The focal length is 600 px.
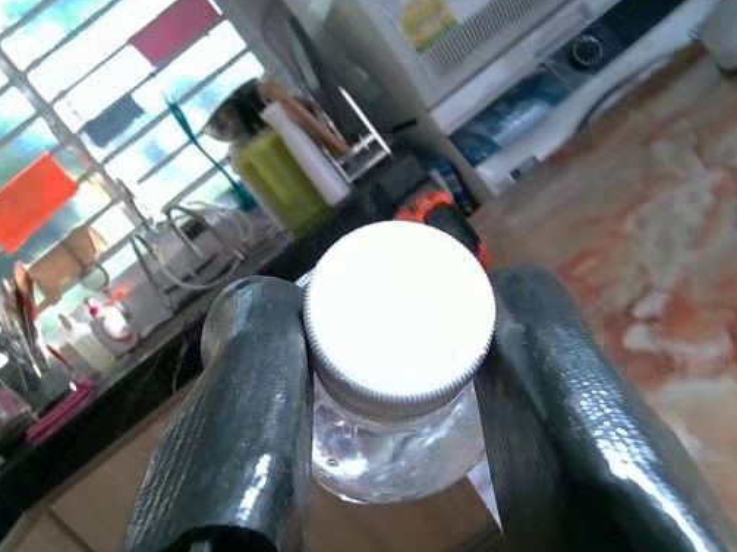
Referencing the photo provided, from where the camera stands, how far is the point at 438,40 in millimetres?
1023

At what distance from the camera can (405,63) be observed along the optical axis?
1023 mm

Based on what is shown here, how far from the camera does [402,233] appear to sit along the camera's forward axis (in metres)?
0.09

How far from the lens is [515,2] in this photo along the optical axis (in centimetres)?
103.1

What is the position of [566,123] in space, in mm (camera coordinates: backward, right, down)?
(-1045, 345, -267)

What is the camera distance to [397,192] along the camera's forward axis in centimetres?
115.0

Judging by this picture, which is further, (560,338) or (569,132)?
(569,132)

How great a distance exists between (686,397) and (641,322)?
8.7 centimetres

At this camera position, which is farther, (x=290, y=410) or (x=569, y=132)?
(x=569, y=132)

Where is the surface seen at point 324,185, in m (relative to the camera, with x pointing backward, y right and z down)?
(-1.165, -0.088, -0.179)

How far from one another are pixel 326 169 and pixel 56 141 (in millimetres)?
870

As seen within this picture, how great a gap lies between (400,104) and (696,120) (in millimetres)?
616

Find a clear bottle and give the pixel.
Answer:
(397, 442)

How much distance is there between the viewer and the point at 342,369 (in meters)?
0.08

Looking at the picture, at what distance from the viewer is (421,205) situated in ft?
2.29

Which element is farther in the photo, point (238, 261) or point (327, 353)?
point (238, 261)

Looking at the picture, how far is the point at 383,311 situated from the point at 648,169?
59.3 cm

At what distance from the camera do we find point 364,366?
8.2 cm
